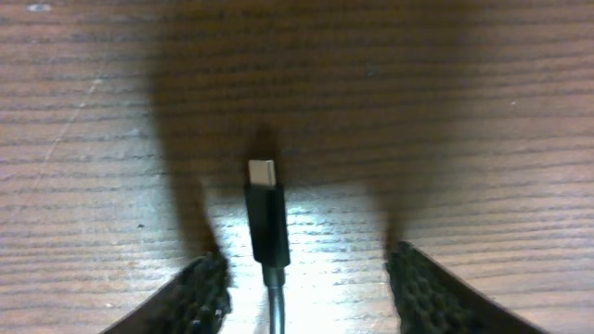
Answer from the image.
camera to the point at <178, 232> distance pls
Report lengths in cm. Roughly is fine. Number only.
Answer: 9
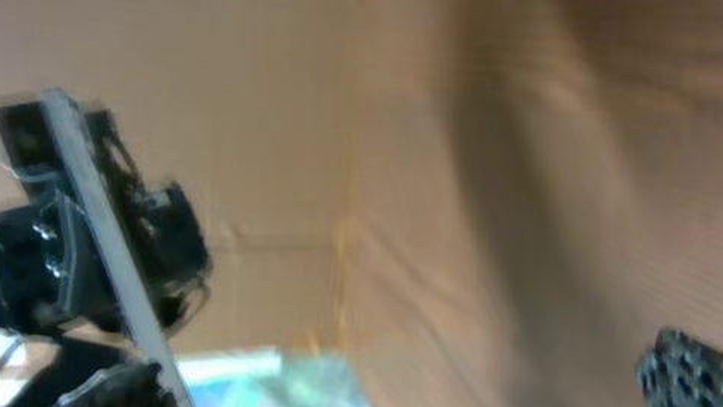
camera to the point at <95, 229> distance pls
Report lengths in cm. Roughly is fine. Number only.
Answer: 25
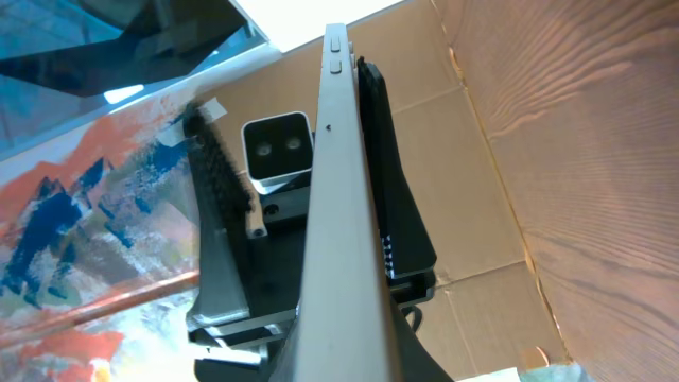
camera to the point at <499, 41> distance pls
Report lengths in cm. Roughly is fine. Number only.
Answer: 48
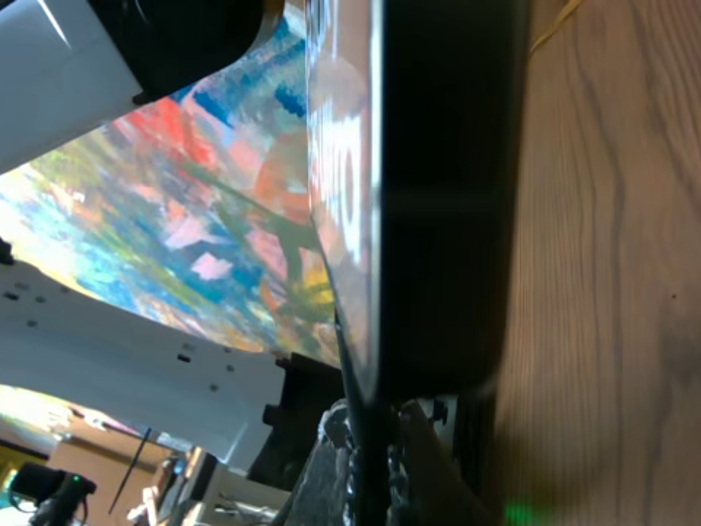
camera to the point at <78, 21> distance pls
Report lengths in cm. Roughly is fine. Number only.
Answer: 18
